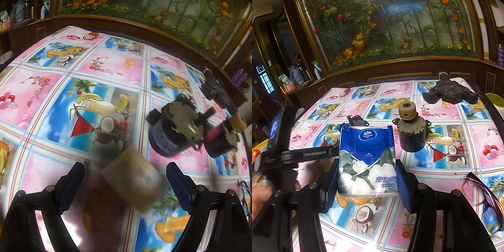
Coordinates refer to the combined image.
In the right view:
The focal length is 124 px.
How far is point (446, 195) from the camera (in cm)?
6.4
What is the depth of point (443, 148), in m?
0.221
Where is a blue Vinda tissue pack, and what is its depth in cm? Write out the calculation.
Pixel: (368, 157)
Endpoints: (339, 160), (395, 161)
Size in pixels = sqrt((395 - 339)^2 + (161 - 160)^2) = 56 px
True size: about 5.2 cm
Distance = focal length * true size / size in pixels = 124 * 5.2 / 56 = 11.5 cm
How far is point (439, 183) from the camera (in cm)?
17.3
